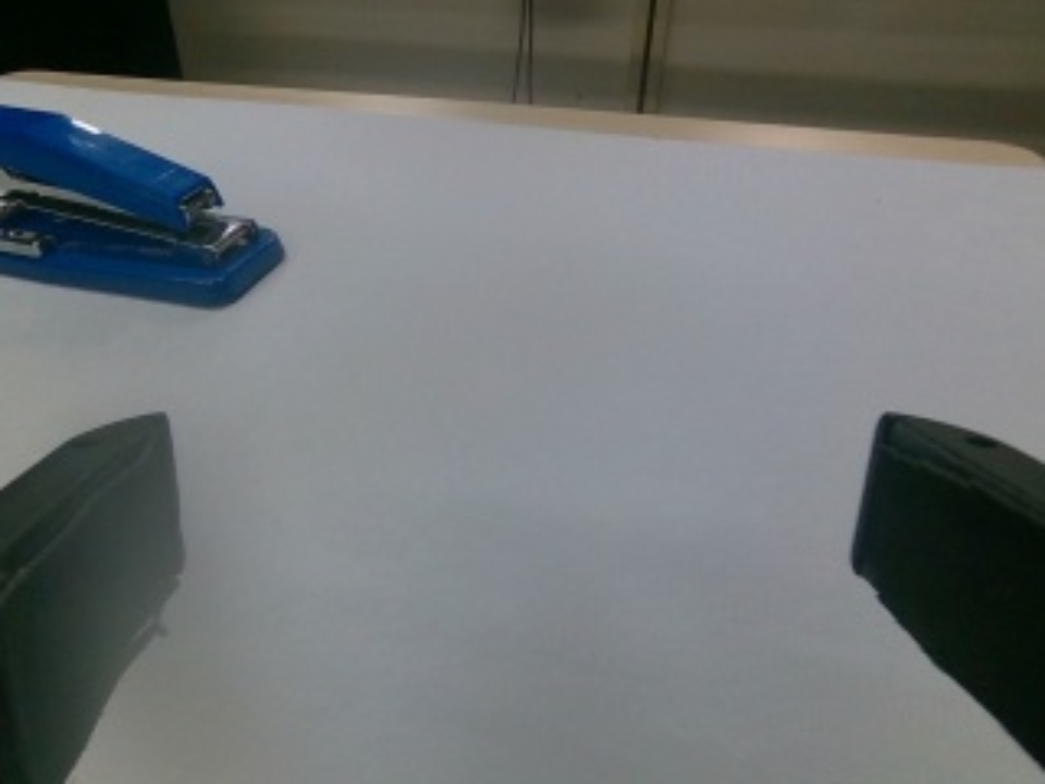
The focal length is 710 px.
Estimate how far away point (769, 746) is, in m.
0.14
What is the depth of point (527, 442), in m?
0.20
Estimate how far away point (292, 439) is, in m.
0.21
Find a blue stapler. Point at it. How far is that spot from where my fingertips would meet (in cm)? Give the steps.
Where the fingertips would meet: at (505, 432), depth: about 11.2 cm
Blue stapler: at (106, 223), depth: about 27.8 cm
Forward = object depth - fingertip depth = 27.8 - 11.2 = 16.6 cm
Right of the fingertips: about -14.4 cm
Down from the fingertips: about -7.2 cm
Distance = sqrt(forward^2 + right^2 + down^2) = sqrt(16.6^2 + (-14.4)^2 + (-7.2)^2) = 23.1 cm
